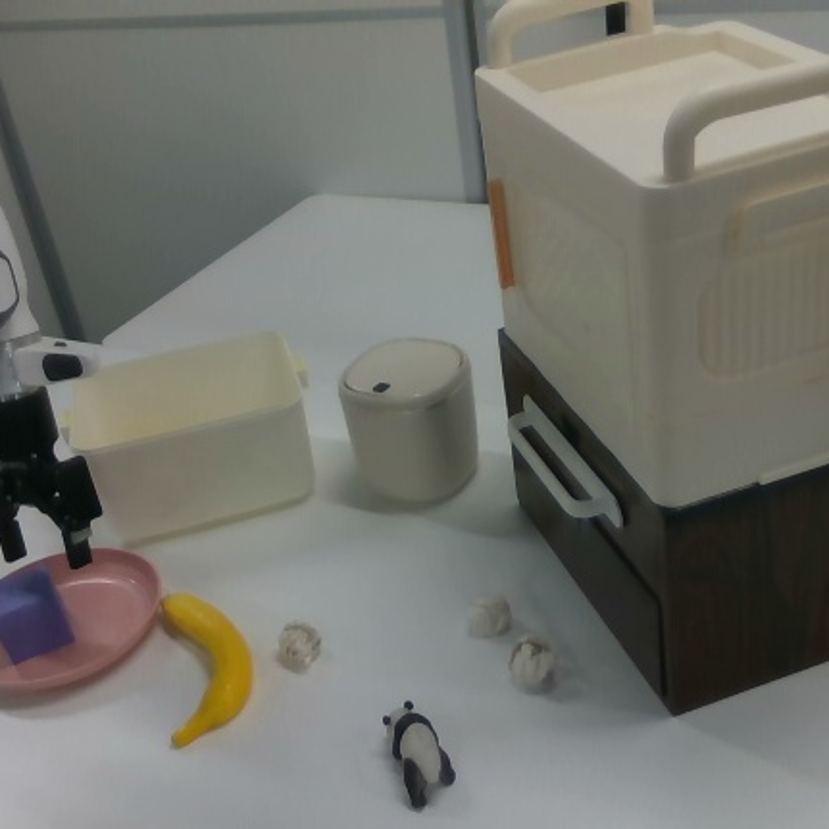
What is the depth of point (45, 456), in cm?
105.6
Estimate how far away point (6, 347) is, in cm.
101.5
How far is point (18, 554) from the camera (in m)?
1.129
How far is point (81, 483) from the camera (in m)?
1.050
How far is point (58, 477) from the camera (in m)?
1.040
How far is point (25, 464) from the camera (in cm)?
105.9
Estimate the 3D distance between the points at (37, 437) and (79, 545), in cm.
10.5
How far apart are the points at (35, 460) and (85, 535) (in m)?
0.082
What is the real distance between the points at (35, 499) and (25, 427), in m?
0.067
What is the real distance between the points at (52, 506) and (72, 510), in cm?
2.5
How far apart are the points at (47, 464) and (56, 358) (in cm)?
9.9
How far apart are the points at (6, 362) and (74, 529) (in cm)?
16.1
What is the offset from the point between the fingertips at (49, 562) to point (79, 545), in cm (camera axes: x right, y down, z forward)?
4.2, -1.9, -4.0
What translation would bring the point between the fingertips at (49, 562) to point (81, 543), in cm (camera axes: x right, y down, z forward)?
4.3, -2.1, -3.8
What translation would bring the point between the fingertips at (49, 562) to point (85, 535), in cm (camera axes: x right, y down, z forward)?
4.5, -2.8, -3.4
